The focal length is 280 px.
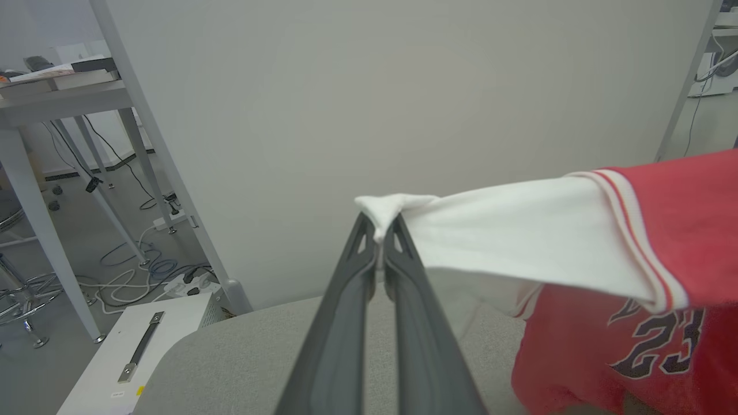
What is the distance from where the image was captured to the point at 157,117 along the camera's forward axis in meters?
0.528

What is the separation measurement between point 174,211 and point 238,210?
1230 mm

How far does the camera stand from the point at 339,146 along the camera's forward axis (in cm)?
59.6

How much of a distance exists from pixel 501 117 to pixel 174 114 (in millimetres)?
663

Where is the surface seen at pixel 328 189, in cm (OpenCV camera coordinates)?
(-9.1, -2.0, 64.5)

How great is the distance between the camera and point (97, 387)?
606 millimetres

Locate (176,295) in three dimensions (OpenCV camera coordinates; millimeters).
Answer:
(-715, 367, 1027)

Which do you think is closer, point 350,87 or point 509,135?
point 350,87

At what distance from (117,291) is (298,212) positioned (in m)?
1.031

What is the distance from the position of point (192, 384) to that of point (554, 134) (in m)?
0.847

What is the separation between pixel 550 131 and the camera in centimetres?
63.5

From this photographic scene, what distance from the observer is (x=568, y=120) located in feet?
2.059

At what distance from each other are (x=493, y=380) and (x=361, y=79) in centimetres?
52.7

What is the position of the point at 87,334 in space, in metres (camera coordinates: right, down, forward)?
(-1.008, 0.495, 0.955)

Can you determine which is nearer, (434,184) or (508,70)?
(508,70)

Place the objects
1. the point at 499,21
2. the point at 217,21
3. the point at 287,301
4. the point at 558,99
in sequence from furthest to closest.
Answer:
the point at 287,301, the point at 558,99, the point at 499,21, the point at 217,21

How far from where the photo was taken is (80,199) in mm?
2014

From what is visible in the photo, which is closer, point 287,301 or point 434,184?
point 434,184

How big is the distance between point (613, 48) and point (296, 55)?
643mm

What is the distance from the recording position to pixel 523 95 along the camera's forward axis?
58.6 centimetres

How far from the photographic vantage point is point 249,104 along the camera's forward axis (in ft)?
1.751

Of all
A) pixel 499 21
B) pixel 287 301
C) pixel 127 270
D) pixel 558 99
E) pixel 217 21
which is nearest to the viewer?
pixel 217 21

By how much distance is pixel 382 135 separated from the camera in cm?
59.6
